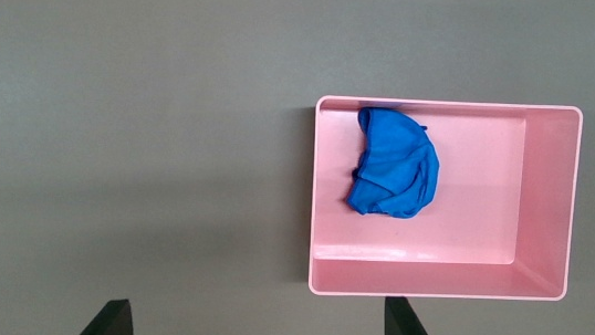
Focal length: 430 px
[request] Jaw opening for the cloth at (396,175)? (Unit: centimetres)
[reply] 10.7 centimetres
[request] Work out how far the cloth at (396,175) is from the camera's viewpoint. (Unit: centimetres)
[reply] 56.9 centimetres
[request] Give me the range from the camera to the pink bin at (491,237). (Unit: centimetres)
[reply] 62.5 centimetres
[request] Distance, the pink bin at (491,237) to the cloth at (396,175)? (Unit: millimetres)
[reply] 190 millimetres
